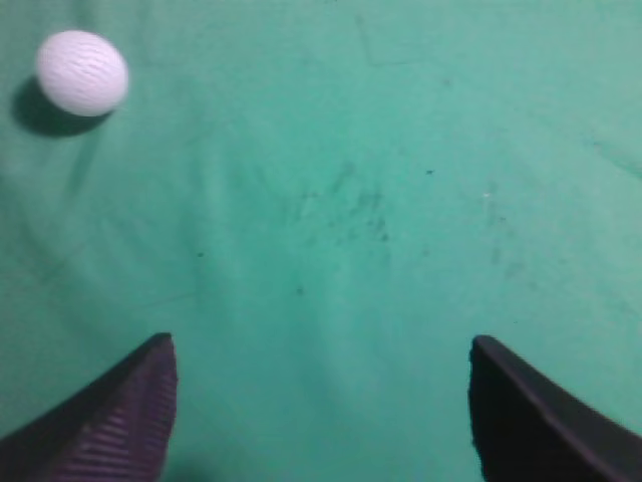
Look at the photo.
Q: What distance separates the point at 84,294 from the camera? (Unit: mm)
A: roughly 244 millimetres
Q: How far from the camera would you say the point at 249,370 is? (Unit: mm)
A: roughly 239 millimetres
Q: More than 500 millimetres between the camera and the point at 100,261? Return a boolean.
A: false
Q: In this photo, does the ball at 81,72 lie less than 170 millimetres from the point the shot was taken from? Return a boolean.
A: false
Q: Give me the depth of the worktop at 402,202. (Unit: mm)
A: roughly 261 millimetres
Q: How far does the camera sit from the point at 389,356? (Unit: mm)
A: roughly 242 millimetres
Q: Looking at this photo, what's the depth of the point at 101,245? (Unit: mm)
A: roughly 250 millimetres
